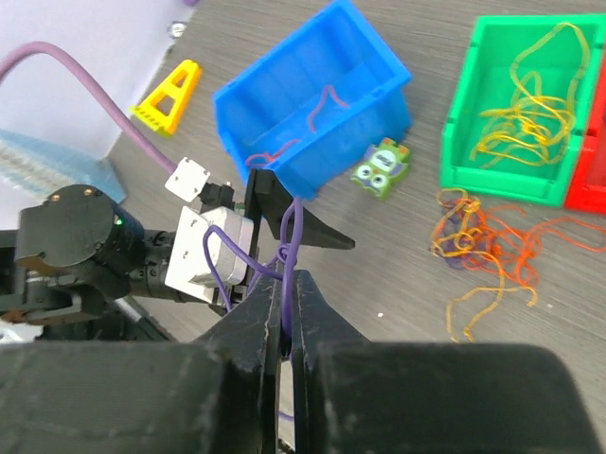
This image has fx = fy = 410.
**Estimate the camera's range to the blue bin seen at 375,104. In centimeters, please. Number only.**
43.5

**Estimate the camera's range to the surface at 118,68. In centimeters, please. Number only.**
77.2

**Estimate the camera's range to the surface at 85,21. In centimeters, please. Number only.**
68.9

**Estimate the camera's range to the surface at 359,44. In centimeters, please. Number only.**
53.1

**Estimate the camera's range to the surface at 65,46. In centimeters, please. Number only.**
68.4

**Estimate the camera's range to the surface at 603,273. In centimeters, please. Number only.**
40.4

